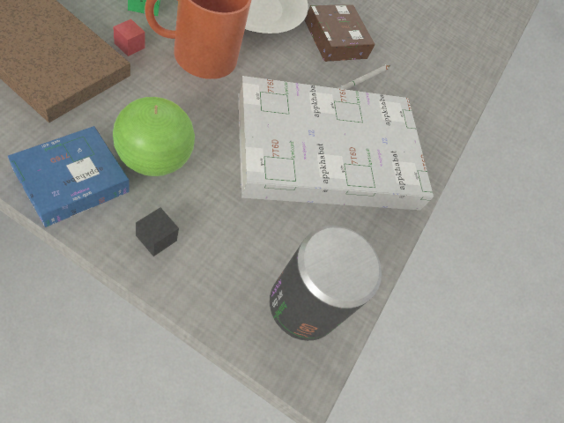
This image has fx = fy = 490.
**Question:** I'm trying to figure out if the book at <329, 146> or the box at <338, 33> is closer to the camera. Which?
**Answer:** book

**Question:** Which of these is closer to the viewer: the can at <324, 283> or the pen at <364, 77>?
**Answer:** can

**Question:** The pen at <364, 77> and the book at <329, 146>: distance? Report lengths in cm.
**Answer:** 16.7

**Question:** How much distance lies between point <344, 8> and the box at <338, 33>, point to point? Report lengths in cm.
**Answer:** 5.7

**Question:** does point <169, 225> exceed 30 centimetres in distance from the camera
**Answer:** Yes.

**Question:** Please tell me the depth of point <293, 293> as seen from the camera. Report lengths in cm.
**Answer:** 41.8

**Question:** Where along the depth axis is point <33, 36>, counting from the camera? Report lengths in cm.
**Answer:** 54.7

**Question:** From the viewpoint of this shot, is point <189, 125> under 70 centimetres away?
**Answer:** Yes.

